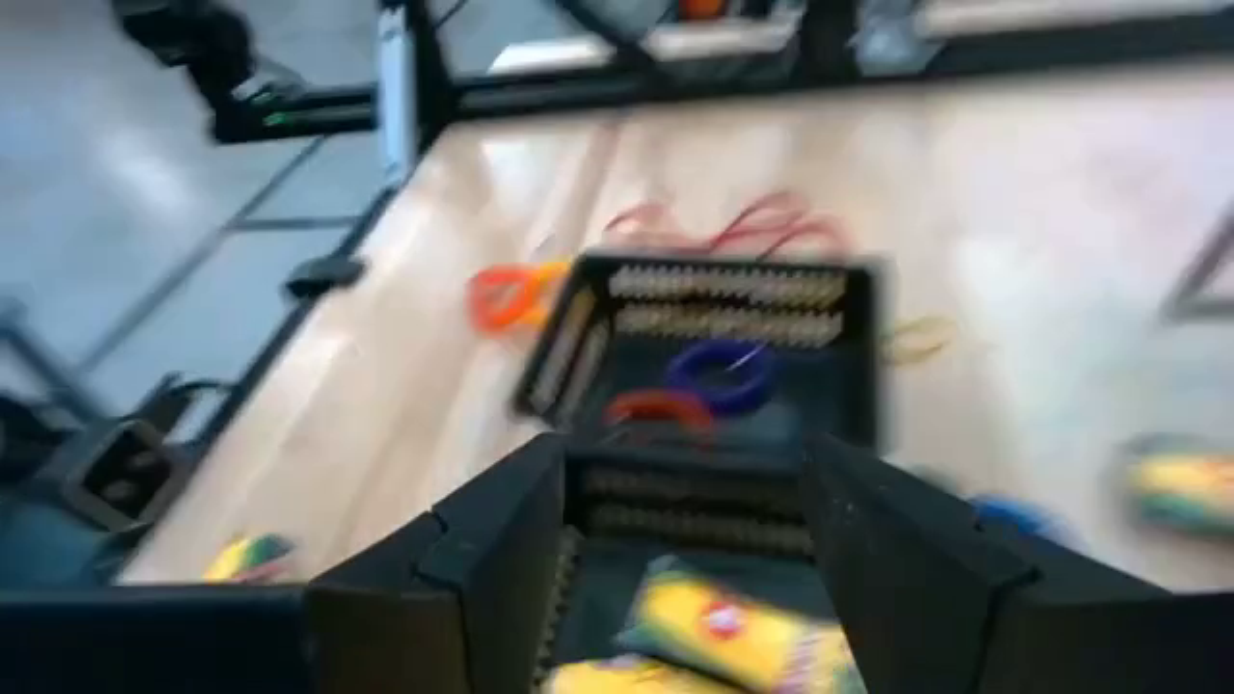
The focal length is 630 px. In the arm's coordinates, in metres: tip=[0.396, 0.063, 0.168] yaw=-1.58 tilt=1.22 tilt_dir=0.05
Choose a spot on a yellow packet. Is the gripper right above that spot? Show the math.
Yellow packet: at (733, 631)
Spot straight below the gripper: below the image
Offset right in the image ≈ 0.006 m
Offset up in the image ≈ 0.028 m
Image right, in the arm's axes = (cos(yaw), sin(yaw)) = (cos(-1.58), sin(-1.58)) = (-0.009, -1.000)
Image up, in the arm's axes = (-sin(yaw), cos(yaw)) = (1.000, -0.009)
Move = offset right × image right + offset up × image up = 0.006 × (-0.009, -1.000) + 0.028 × (1.000, -0.009) = (0.028, -0.006) m
Goal = tip + move = (0.396, 0.063) + (0.028, -0.006) = (0.424, 0.057) m
Length of the move = √(0.028² + (-0.006)²) = 0.029 m
Lined up (within 0.02 m)? 0.029 ≥ 0.02, so no
